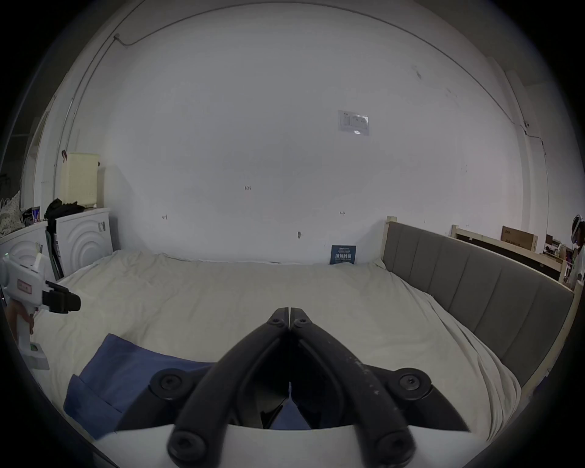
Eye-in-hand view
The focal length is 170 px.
distance between the surface at <322, 148> and the surface at <416, 323> (centimeters) = 104.3
closest to lens, the surface at <322, 148> or the surface at <393, 335> = surface at <393, 335>
which nearer the surface at <419, 130> vs the surface at <414, 352> = surface at <414, 352>
the surface at <372, 275> depth estimate (centimeters) = 88.6
the surface at <150, 242> distance to camera (centimeters) = 105.3
real distance the surface at <372, 275> to the surface at <414, 352> (centimeters) = 57.0
the surface at <393, 335> to the surface at <150, 242> straight line (centimeters) = 157.8
the surface at <416, 323> range from camera (centimeters) = 45.2
